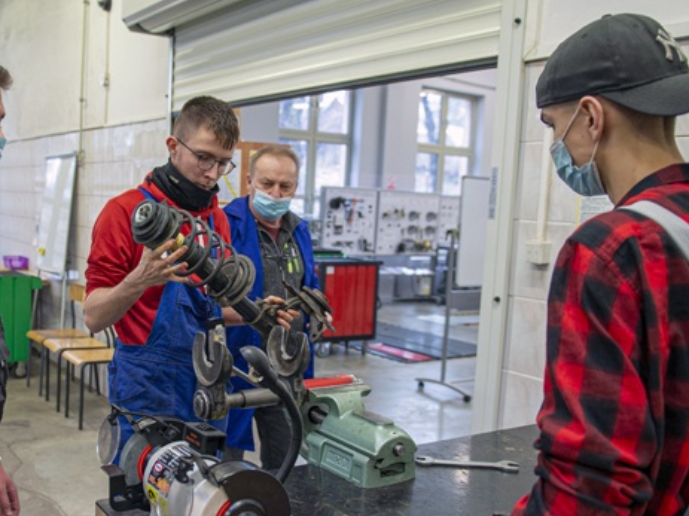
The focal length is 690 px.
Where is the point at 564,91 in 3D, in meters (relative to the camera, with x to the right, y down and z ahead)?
(0.30, -0.23, 0.98)

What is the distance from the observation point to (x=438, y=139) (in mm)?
10507

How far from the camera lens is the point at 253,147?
418 centimetres

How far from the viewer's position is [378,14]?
2854 mm

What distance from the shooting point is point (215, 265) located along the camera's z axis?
4.50ft

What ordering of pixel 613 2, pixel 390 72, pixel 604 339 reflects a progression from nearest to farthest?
pixel 604 339 → pixel 613 2 → pixel 390 72

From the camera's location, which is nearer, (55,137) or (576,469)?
(576,469)

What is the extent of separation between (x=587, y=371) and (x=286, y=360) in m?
0.68

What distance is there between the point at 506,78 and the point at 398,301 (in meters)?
7.73

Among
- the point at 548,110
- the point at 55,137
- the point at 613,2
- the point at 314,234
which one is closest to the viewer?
the point at 548,110

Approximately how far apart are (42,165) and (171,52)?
231 centimetres

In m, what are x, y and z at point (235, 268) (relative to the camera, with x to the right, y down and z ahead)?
(-0.22, 0.02, 1.39)

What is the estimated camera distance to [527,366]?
2376mm

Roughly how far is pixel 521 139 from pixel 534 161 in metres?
0.09

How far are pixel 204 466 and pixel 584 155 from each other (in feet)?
2.46

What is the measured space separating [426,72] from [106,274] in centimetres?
154

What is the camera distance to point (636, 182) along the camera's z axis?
962 mm

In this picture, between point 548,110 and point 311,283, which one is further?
point 311,283

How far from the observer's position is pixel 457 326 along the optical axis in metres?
8.23

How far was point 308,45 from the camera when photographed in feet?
10.6

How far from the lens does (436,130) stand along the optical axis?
34.4ft

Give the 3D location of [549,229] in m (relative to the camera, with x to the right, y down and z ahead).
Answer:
(0.65, -0.09, 2.29)

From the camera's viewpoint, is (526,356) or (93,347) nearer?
(526,356)
